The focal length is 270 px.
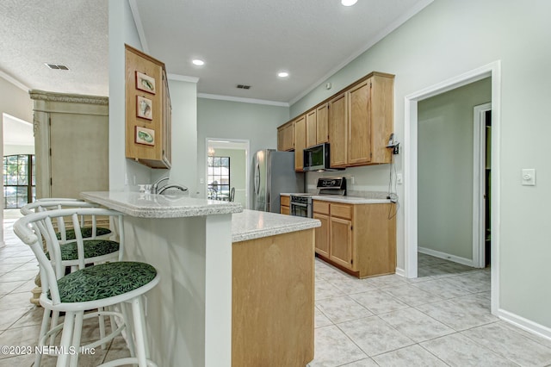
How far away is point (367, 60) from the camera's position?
3.70 meters

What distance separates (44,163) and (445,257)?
4.79 metres

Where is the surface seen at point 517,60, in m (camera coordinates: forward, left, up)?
(2.02, -1.82, 0.92)

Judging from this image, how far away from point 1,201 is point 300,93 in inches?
223

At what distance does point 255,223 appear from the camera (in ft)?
4.34

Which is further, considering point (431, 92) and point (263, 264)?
point (431, 92)

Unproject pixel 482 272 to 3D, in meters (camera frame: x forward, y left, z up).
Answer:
(3.19, -2.45, -1.06)

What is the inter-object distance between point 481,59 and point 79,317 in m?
3.24

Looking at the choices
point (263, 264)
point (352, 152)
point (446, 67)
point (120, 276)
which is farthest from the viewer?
point (352, 152)

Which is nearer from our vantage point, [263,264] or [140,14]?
[263,264]

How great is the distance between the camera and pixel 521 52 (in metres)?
2.01

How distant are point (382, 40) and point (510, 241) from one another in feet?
8.74

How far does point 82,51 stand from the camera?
3959 mm

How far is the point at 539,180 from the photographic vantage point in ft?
6.19

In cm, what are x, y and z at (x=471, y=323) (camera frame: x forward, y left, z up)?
(202, -147, -105)

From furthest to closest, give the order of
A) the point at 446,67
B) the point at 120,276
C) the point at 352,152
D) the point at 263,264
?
the point at 352,152 → the point at 446,67 → the point at 263,264 → the point at 120,276

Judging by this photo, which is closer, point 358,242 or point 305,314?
point 305,314

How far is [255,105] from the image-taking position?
6012mm

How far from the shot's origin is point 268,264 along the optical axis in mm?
1270

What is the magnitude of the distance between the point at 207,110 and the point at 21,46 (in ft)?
9.40

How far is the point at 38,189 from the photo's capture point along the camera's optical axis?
7.72 feet

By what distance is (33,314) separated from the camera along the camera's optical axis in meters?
2.21

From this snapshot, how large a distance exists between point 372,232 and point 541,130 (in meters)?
1.71
